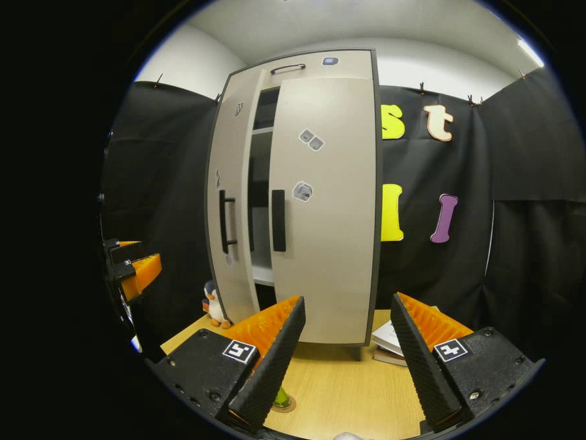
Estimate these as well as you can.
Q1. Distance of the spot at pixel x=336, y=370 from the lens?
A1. 18.3 in

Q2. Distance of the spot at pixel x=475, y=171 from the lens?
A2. 29.6 in

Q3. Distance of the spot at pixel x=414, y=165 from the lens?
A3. 32.9 in

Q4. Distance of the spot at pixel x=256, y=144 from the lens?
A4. 25.2 in

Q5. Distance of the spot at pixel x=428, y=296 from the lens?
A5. 34.1 in

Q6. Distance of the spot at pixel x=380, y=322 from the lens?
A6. 29.4 in

